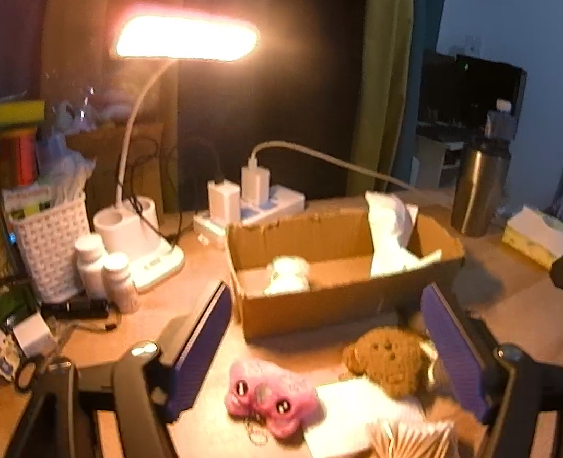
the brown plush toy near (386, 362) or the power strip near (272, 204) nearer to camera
the brown plush toy
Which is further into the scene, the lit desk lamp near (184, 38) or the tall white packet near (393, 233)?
the tall white packet
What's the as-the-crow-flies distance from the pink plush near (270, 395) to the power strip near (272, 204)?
about 0.341 m
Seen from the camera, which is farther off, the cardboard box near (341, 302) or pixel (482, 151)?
pixel (482, 151)
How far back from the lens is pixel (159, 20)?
about 0.177 m
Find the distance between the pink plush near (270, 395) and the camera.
about 0.224 m
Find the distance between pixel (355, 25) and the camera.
about 0.893 m
